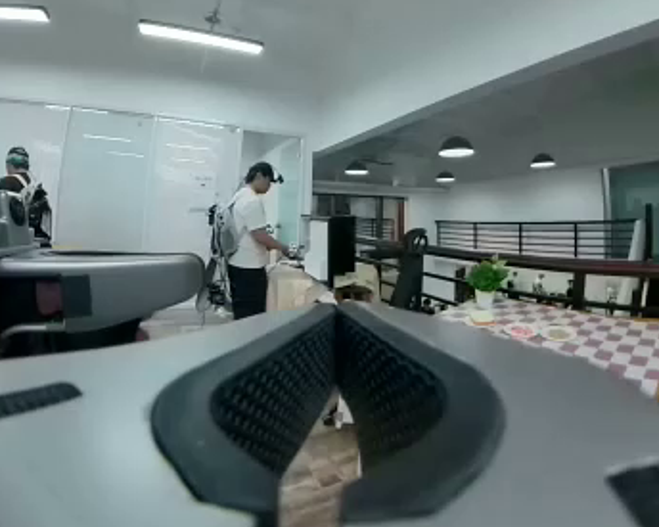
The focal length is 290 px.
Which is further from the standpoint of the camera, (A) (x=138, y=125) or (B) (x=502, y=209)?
(B) (x=502, y=209)

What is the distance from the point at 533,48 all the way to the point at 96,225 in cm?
452.6

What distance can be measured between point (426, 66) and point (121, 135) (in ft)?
11.589

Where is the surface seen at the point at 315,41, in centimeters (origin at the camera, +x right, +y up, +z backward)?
(-22.0, 297.0, -314.7)

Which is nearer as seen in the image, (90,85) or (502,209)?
(90,85)

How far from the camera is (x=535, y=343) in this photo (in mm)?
1023

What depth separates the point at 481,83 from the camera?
1.569 metres

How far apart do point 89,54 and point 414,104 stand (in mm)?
3993

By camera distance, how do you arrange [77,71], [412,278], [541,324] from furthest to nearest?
[77,71] > [412,278] > [541,324]

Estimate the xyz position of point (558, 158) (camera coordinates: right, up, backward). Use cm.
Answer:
(494.7, 190.9, -494.7)

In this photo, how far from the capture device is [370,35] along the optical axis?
100.92 inches

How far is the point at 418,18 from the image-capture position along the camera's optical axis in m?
1.918

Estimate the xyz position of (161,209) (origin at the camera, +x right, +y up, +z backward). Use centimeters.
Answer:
(-206.5, 55.3, -328.1)

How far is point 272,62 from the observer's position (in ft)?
11.042

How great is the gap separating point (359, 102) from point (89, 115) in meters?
3.341

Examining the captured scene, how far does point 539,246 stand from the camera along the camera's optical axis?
6.320 metres

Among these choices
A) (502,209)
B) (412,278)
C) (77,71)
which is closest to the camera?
(412,278)

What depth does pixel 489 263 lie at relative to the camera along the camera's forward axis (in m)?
1.416

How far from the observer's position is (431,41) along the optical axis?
1859mm

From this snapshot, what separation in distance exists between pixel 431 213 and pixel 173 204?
777.6cm

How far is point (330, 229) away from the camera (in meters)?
1.862

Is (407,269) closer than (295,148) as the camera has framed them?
Yes

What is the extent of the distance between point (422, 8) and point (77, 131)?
4119 mm
